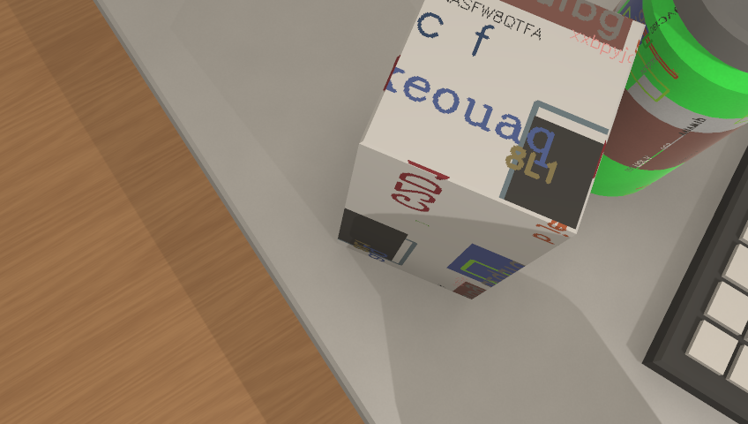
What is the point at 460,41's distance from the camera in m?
0.20

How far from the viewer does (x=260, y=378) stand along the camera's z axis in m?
1.05

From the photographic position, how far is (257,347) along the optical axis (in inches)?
41.83

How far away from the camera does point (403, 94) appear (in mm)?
197

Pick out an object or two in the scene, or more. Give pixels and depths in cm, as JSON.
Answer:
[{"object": "box", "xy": [487, 137], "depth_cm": 19.6}]

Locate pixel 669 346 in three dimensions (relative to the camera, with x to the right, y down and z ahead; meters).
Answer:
(0.121, 0.055, 0.299)

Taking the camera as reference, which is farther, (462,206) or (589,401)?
(589,401)

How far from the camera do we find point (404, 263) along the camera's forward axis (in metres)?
0.30

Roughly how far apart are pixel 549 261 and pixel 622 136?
0.234ft

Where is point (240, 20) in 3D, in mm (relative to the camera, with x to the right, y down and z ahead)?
(-61, -87, 333)

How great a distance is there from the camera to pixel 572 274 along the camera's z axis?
31.7 centimetres

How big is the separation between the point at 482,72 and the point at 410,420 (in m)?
0.15

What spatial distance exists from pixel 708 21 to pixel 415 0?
0.17 m

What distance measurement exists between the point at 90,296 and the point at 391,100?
0.97 meters

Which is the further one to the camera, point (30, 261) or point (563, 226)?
point (30, 261)

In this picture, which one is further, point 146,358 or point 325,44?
point 146,358

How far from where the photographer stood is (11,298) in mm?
1047

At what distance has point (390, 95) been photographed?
196 millimetres
